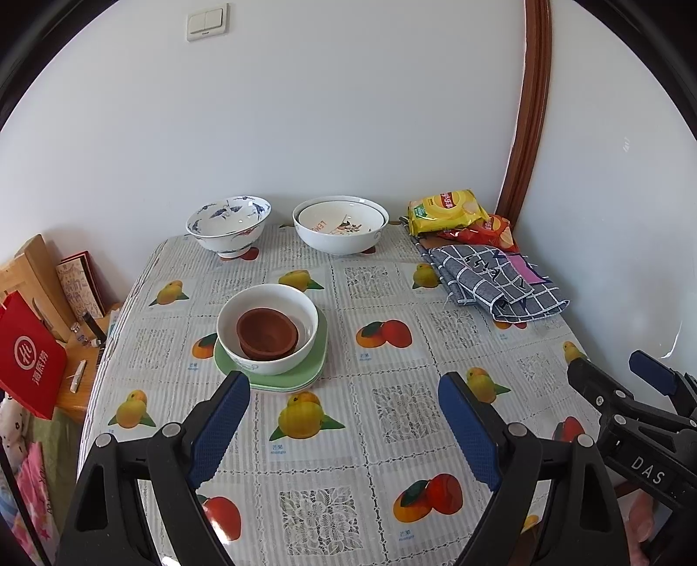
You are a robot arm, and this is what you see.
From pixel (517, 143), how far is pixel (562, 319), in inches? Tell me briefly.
The distance of pixel (517, 143) from pixel (562, 319) is about 19.9 in.
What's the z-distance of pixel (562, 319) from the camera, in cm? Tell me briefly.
Measured from the camera, pixel (562, 319) is 43.8 cm away.
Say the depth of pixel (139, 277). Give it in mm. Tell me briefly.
From the lens, pixel (139, 277) is about 462 mm away.
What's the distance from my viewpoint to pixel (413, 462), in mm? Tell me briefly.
In this image, the depth of pixel (413, 462) is roughly 262 mm.
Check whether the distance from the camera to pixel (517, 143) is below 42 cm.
No.
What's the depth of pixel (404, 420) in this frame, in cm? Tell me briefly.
In camera coordinates, pixel (404, 420) has a depth of 29.9 cm.
